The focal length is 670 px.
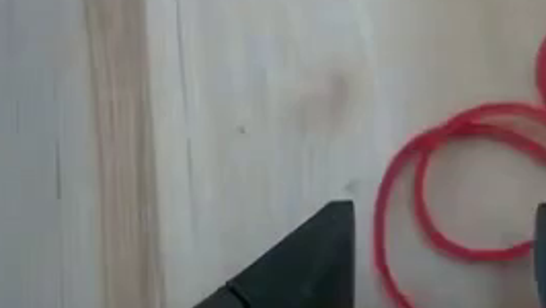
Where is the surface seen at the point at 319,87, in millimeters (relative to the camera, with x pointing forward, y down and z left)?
(127, -13, -9)

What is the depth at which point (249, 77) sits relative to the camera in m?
0.128

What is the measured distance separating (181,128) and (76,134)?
19 mm

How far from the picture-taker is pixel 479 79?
0.124m

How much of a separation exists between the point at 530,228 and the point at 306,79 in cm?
5.0

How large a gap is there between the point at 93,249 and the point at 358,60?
5.8cm

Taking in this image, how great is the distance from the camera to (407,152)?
121 millimetres

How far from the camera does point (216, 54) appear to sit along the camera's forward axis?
13.0cm

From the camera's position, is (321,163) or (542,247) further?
(321,163)

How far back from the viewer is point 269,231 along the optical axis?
120 mm

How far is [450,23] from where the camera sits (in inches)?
5.05

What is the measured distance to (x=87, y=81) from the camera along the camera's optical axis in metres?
0.131

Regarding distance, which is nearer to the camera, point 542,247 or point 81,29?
point 542,247

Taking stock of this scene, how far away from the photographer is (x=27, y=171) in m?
0.127

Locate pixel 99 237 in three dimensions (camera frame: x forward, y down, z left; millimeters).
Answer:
(122, 14, 29)

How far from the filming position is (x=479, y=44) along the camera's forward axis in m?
0.126

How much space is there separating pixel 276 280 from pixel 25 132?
7.0cm

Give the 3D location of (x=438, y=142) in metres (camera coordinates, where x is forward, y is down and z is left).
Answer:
(0.121, -0.002, -0.031)

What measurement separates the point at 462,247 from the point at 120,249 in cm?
5.9

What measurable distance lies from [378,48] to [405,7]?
0.011 m
